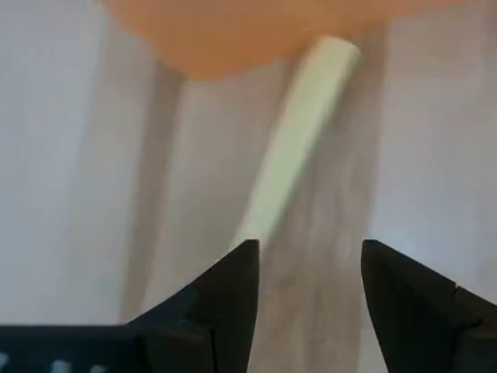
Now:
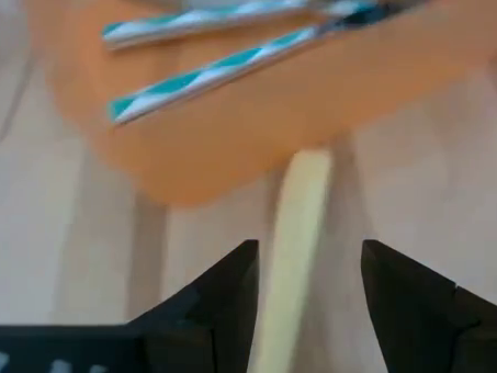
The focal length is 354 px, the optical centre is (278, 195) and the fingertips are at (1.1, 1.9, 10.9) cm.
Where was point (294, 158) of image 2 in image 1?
[318, 45]
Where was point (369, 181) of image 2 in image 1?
[391, 83]
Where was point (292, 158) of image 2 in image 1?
[316, 44]
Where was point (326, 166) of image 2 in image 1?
[345, 61]
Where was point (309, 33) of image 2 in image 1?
out of view
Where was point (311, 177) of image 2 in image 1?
[326, 71]
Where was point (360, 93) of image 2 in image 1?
out of view
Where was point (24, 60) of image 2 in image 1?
out of view
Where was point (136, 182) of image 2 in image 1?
[152, 49]
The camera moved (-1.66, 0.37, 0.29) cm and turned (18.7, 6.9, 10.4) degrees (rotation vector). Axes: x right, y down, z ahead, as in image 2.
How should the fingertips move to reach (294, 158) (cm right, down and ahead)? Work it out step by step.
Same point in image 1: (318, 45)
Lens distortion: small
Corrected for the turn = (318, 45) rotated by (-18.7, -6.9, -10.4) degrees = (258, 168)
Parallax in x = 258 - 294 = -36 px
Pixels from centre = 258 - 278 = -20 px
Depth = (focal length * move right - pixels from centre * move ahead) / parallax = (354 * (-1.66) - (-20) * 0.29) / (-36) = (-587.64 - (-5.8)) / (-36) = -581.84 / (-36) = 16.2 cm
Right of the camera = (x - centre x) * depth / focal length = (294 - 278) * 16.2 / 354 = 0.7 cm
Down from the camera = (y - centre y) * depth / focal length = (158 - 195) * 16.2 / 354 = -1.7 cm
From the fingertips = (right, down, depth) - fingertips = (0.7, -1.7, 16.2) - (1.1, 1.9, 10.9) = (-0.4, -3.6, 5.3) cm
Between the fingers? no
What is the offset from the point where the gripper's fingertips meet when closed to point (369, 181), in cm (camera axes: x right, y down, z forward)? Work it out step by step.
Same point in image 1: (391, 83)
Lens distortion: small
Corrected for the turn = (391, 83) rotated by (-18.7, -6.9, -10.4) degrees = (331, 190)
Parallax in x = 331 - 369 = -38 px
Pixels from centre = 331 - 278 = 53 px
Depth = (focal length * move right - pixels from centre * move ahead) / parallax = (354 * (-1.66) - 53 * 0.29) / (-38) = (-587.64 - 15.37) / (-38) = -603.01 / (-38) = 15.9 cm
Right of the camera = (x - centre x) * depth / focal length = (369 - 278) * 15.9 / 354 = 4.1 cm
Down from the camera = (y - centre y) * depth / focal length = (181 - 195) * 15.9 / 354 = -0.6 cm
From the fingertips = (right, down, depth) - fingertips = (4.1, -0.6, 15.9) - (1.1, 1.9, 10.9) = (3.0, -2.5, 5.0) cm
Between the fingers? no
